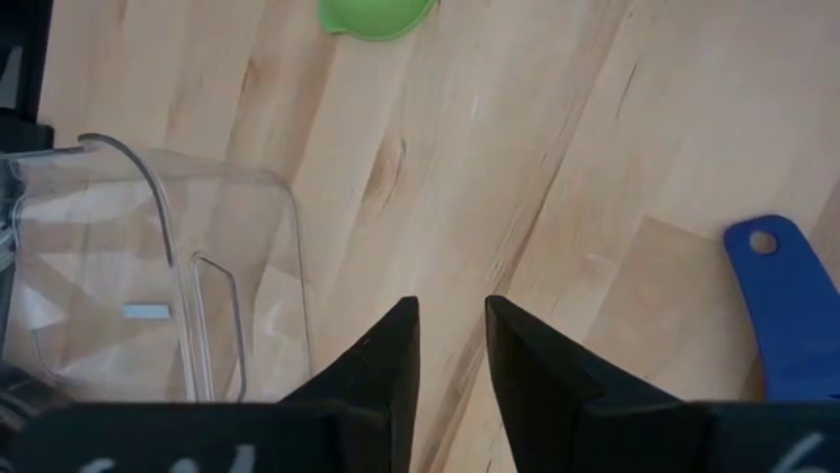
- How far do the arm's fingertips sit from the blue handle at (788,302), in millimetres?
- about 170 millimetres
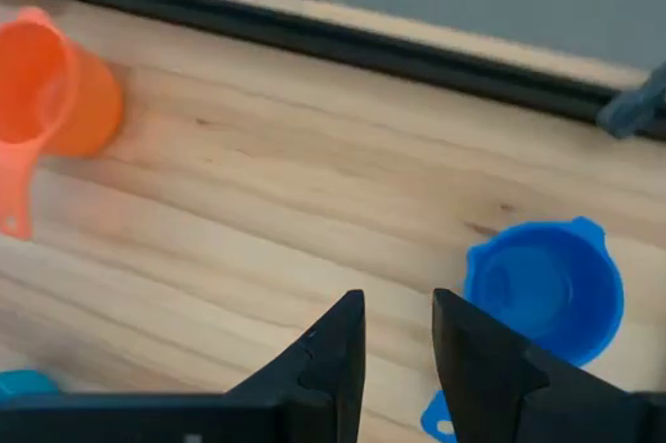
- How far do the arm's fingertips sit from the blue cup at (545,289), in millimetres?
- about 194 millimetres
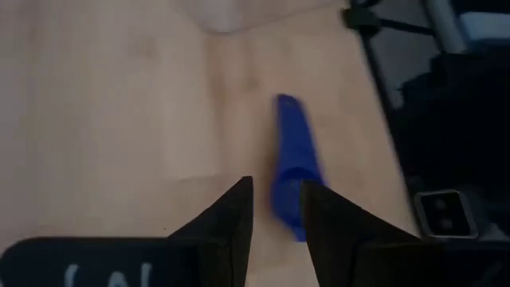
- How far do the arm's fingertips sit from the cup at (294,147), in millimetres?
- about 115 millimetres
